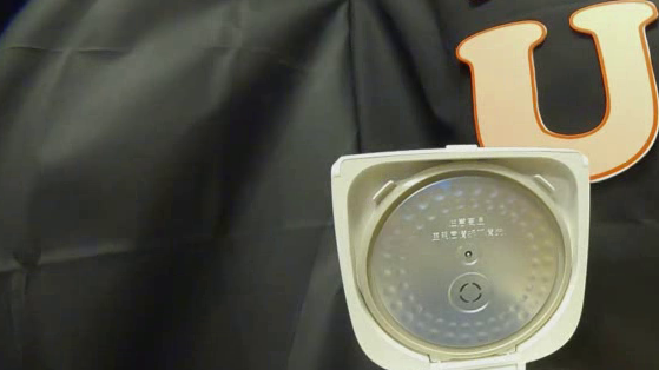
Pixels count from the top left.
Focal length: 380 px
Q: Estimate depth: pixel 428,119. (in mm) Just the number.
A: 727
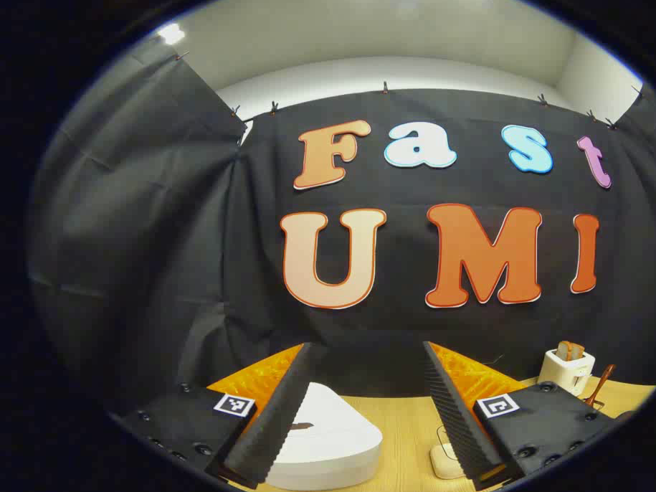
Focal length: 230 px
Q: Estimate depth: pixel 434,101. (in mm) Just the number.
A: 730
